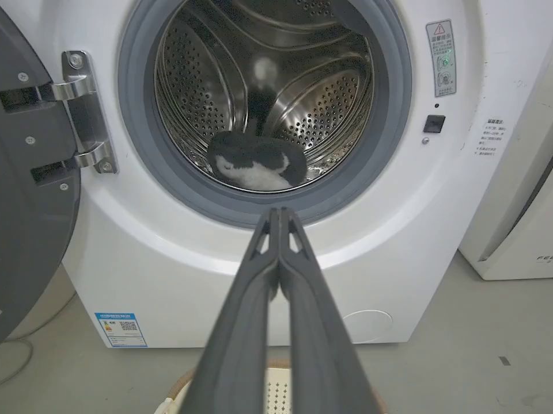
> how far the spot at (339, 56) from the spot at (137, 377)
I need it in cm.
66.2
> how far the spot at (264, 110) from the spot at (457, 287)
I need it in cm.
70.4
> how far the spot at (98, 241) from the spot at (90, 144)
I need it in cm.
14.5
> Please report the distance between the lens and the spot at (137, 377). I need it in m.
0.542
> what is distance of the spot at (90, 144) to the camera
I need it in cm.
33.9
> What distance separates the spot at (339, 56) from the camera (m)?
0.382
